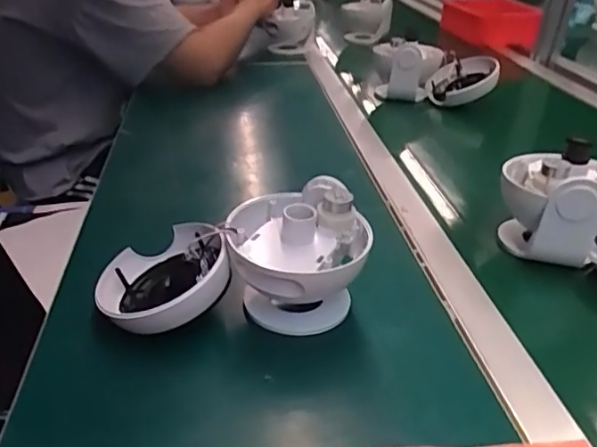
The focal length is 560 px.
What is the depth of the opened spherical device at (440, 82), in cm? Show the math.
Opposite edges: (389, 68), (498, 81)
Actual span ~ 18.5 cm
Apparent span = sqrt((498 - 389)**2 + (81 - 68)**2) = 110 px
Distance from the camera = focal length * actual span / apparent span = 560 * 18.5 / 110 = 94.2 cm
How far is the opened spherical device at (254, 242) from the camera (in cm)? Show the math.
Opposite edges: (103, 315), (369, 222)
Actual span ~ 23.9 cm
Apparent span = sqrt((369 - 103)**2 + (315 - 222)**2) = 282 px
Distance from the camera = focal length * actual span / apparent span = 560 * 23.9 / 282 = 47.5 cm
